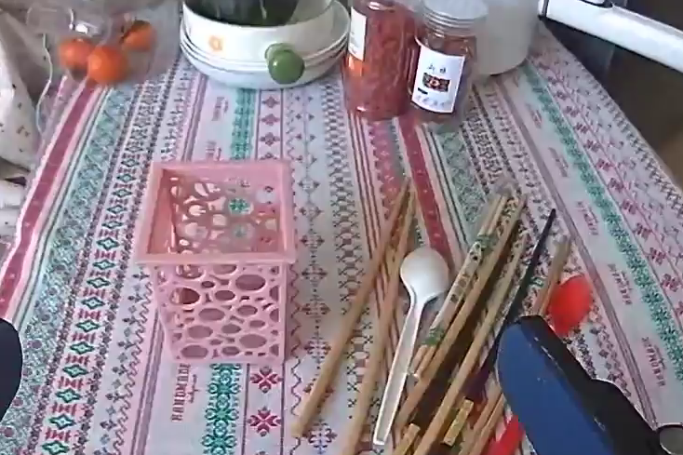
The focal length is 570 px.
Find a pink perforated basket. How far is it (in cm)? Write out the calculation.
Location: (215, 236)
Endpoints: (215, 161), (215, 359)
Span in the image = 359 - 161 = 198 px
True span ≈ 11.5 cm
Distance from the camera = focal length · true span / span in the image = 570 · 11.5 / 198 = 33.1 cm
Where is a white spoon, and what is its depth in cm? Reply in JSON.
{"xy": [427, 274], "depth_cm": 36.3}
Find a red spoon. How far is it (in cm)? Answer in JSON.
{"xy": [571, 300], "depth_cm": 34.2}
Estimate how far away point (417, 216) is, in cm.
42.5
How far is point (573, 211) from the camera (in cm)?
42.1
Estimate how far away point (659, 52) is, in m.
0.462
